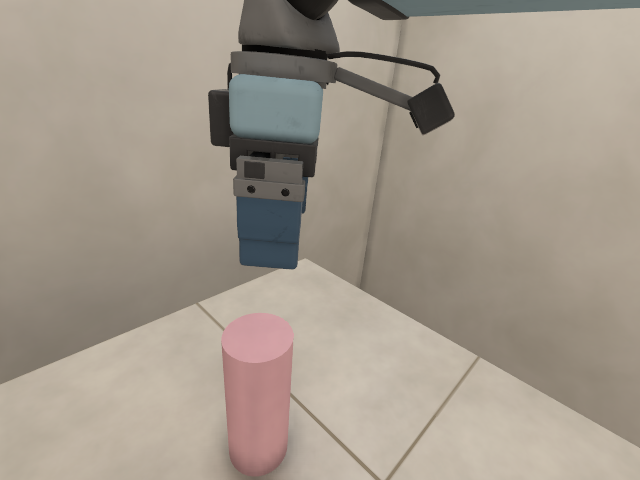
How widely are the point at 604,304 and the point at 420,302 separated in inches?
30.27

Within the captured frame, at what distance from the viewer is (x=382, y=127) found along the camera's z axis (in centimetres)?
163.8

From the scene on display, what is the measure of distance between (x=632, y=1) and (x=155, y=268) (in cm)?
112.8

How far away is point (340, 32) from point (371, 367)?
120.7cm

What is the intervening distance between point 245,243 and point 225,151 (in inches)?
37.00

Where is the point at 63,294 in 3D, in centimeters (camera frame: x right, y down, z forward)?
(-68.6, 14.6, 87.6)

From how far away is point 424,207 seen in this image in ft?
5.308

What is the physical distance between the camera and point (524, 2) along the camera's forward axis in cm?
14.8

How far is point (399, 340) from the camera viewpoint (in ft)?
1.976

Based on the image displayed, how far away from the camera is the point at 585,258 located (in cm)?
121.8

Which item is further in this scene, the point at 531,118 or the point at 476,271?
the point at 476,271

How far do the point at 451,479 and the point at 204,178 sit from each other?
0.970 m

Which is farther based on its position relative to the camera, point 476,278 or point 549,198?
point 476,278

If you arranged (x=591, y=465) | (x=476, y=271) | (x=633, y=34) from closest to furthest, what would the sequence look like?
(x=591, y=465) < (x=633, y=34) < (x=476, y=271)

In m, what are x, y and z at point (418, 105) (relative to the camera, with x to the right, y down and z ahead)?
(0.061, -0.083, 0.203)

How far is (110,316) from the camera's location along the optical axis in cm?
99.0

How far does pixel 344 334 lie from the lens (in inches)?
23.83

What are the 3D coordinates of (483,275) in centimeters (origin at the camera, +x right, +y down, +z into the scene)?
(74.9, 16.3, 150.2)

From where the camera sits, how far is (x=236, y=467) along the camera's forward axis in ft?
1.257

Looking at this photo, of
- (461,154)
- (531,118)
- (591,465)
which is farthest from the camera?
(461,154)

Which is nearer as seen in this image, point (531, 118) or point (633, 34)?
point (633, 34)

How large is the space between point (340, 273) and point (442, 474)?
1.455 meters

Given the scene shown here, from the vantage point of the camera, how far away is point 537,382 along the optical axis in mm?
1460
